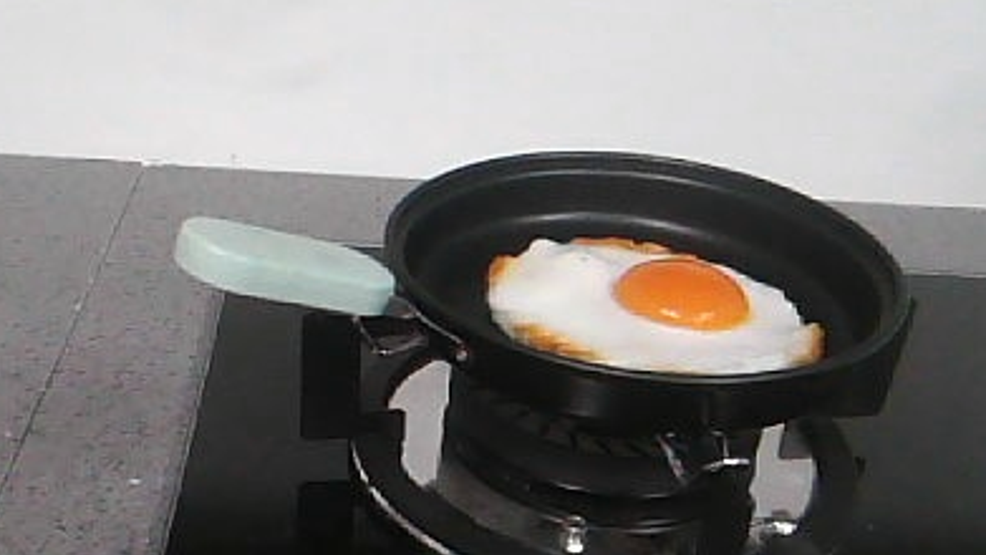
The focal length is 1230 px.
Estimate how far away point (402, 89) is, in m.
0.66
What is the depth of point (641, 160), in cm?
47.6
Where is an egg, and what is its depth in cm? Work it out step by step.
Location: (624, 303)
Endpoints: (487, 280), (823, 336)
Size in the image = sqrt((823 - 487)^2 + (336 - 280)^2) = 341 px
Physical size: about 10.9 cm
Distance from the camera = focal length * physical size / size in the image = 1230 * 10.9 / 341 = 39.3 cm
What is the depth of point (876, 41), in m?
0.65
